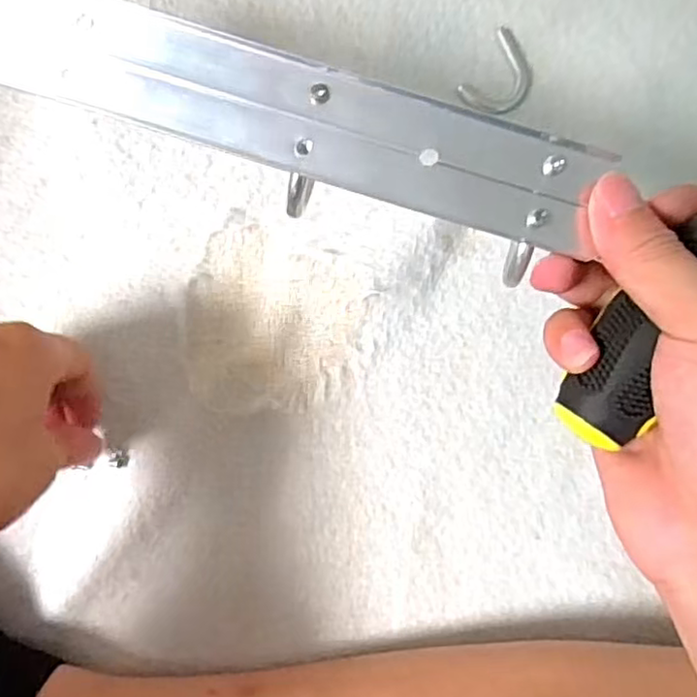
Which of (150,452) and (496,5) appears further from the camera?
(496,5)

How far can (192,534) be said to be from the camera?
30.5 cm

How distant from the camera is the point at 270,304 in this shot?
12.53 inches

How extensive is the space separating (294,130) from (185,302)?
0.138 m

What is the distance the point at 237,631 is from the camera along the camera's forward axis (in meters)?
0.305

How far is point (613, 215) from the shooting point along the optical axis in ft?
0.632

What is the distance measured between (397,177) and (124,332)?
0.167 m

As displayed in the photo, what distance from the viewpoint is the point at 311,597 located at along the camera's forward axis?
1.015 ft

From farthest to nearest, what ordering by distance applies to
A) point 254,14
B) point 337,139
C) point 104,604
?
point 254,14 → point 104,604 → point 337,139

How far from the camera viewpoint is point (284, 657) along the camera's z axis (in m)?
0.307

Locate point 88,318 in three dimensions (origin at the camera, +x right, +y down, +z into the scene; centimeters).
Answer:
(-12.3, -1.4, 31.2)

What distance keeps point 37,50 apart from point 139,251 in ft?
0.410

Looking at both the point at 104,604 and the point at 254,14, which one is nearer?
the point at 104,604

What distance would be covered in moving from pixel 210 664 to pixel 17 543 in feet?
0.342

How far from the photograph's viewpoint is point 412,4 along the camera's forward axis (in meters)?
0.349

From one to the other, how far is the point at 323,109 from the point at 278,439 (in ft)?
0.532

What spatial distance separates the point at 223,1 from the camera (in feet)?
1.113

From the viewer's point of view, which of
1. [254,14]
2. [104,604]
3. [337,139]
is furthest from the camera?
[254,14]

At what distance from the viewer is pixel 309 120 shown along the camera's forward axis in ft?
0.664

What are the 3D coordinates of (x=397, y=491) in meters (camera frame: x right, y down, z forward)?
(0.024, 0.068, 0.316)

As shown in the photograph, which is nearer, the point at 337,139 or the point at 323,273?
the point at 337,139

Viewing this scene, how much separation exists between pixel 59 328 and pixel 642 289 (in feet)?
0.825

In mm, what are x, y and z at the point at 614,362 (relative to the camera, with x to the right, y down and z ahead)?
(79, 4, 196)
